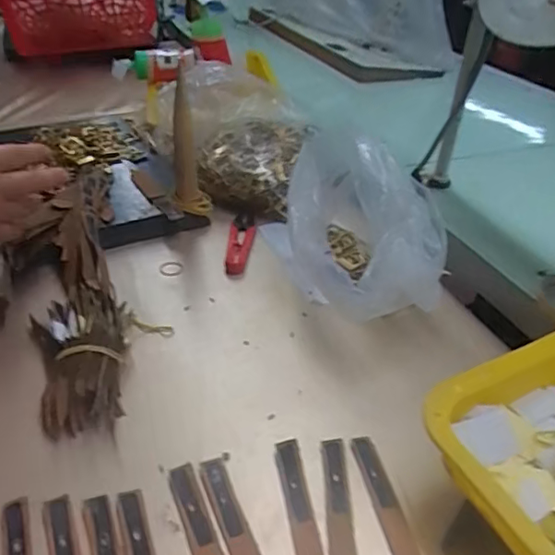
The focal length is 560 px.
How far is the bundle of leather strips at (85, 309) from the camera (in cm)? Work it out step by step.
Endpoints: (81, 172), (109, 431)
Physical span ≈ 24.1 cm
Span in the image = √((109 - 81)² + (431 - 172)²) = 261 px
Depth = focal length · physical span / span in the image = 560 · 24.1 / 261 = 51.7 cm
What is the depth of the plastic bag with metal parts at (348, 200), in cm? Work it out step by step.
Endpoints: (354, 134), (354, 320)
Physical span ≈ 17.5 cm
Span in the image = 320 - 134 = 186 px
Depth = focal length · physical span / span in the image = 560 · 17.5 / 186 = 52.7 cm
